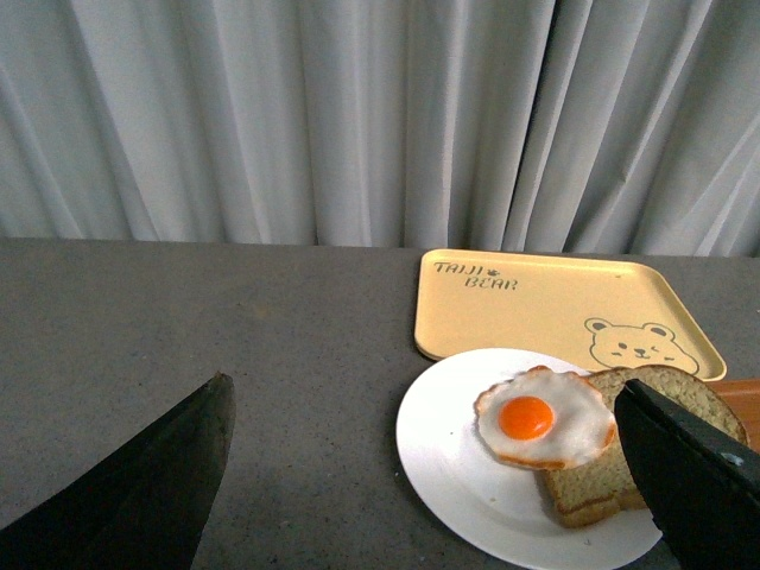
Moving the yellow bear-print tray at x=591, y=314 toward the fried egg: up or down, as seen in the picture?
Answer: down
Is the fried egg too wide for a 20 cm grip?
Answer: no
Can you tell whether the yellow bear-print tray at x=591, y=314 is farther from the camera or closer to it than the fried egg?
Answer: farther
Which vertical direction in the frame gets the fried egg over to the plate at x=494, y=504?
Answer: down
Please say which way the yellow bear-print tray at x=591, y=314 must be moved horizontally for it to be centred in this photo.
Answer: left
